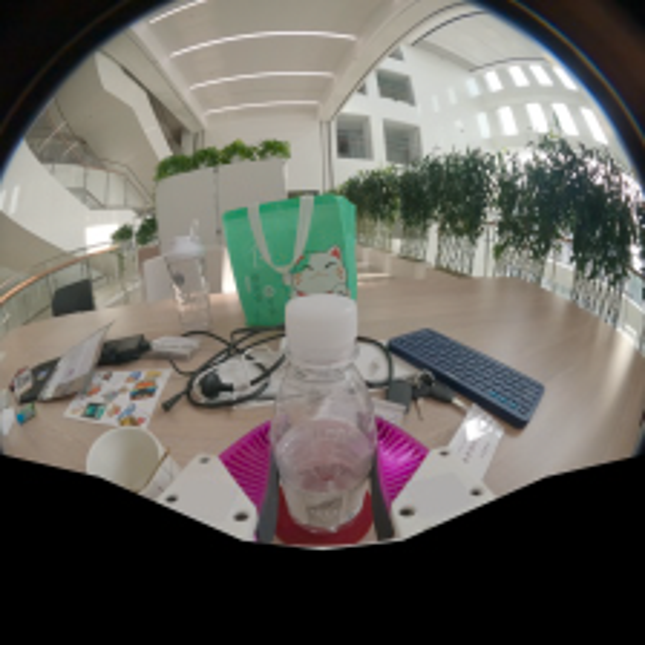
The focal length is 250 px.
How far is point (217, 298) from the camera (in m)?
0.764
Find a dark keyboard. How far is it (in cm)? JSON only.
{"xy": [502, 390], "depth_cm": 26.5}
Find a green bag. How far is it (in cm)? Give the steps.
Pixel: (277, 251)
Edge pixels: (235, 271), (351, 248)
Span in pixels = √((351 − 235)² + (271 − 248)²) = 118 px
Actual span ≈ 23.0 cm
Depth = focal length × actual span ÷ span in pixels = 250 × 23.0 ÷ 118 = 48.7 cm
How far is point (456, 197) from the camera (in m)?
2.183
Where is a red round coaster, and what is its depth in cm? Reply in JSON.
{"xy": [286, 531], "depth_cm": 14.3}
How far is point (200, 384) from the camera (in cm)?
28.8
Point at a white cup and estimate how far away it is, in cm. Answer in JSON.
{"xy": [133, 459], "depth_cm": 14.1}
